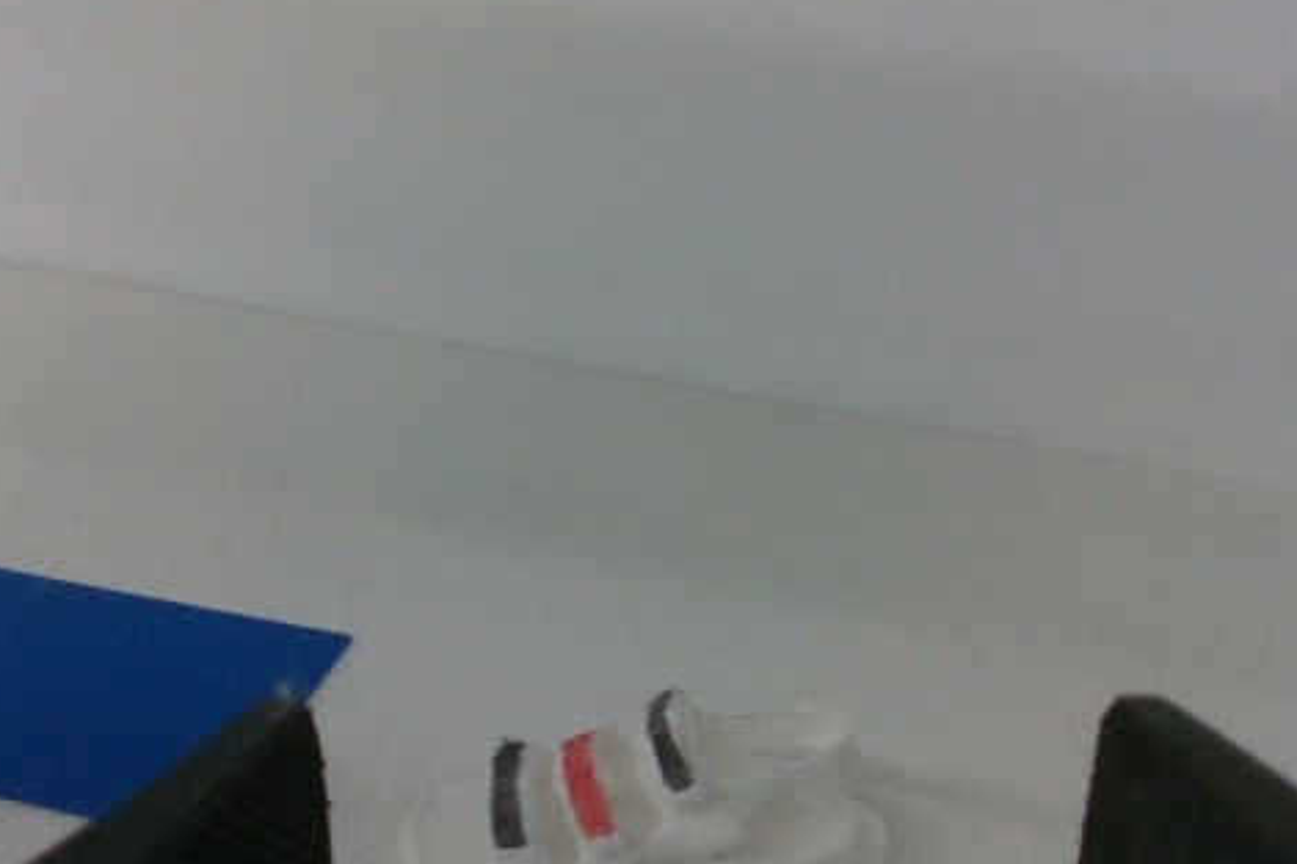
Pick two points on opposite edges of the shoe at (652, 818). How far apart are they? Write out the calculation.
Real span ≈ 12.4 cm
Edges: (401, 847), (854, 795)
Apparent span = √((854 − 401)² + (847 − 795)²) = 456 px
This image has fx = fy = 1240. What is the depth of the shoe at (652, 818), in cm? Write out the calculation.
Depth = focal length × real span / apparent span = 1240 × 12.4 / 456 = 33.7 cm
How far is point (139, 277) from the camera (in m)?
0.708
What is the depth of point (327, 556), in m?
0.477
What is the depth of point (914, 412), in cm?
63.6
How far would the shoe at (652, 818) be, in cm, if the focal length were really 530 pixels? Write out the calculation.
Depth = focal length × real span / apparent span = 530 × 12.4 / 456 = 14.4 cm
